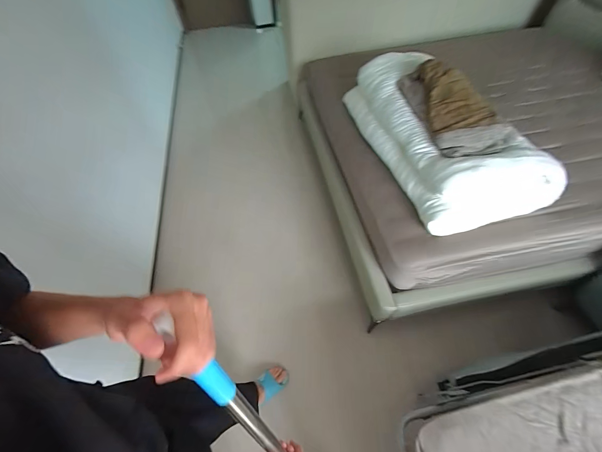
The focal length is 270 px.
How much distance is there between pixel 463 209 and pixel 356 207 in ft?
1.719

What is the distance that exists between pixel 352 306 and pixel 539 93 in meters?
1.686

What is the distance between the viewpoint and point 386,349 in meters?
1.591

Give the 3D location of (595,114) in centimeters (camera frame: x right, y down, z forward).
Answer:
(159.4, -60.1, 143.7)

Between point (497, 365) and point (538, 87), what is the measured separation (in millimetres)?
1677

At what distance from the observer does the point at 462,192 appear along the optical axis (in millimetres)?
1003

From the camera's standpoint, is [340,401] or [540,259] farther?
[340,401]

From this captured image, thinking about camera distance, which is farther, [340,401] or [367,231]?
[340,401]

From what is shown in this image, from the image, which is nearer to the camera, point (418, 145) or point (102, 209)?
point (418, 145)

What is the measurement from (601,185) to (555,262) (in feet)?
1.280

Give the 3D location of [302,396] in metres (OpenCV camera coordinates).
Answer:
(0.009, 1.022, 1.591)

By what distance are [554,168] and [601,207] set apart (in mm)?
344

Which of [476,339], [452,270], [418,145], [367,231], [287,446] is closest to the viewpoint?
[287,446]

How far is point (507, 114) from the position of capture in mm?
1446

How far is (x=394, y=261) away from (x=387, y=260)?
66 mm

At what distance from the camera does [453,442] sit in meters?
0.729

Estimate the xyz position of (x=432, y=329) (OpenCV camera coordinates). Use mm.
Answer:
(793, 621, 1598)

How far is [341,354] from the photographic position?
164.4cm

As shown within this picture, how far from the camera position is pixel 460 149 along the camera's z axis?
105.9cm

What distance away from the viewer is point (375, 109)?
140.8 cm

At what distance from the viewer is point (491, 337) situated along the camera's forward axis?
1.463 m

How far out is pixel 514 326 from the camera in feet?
4.705

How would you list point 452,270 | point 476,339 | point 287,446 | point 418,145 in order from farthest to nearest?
point 476,339
point 418,145
point 452,270
point 287,446
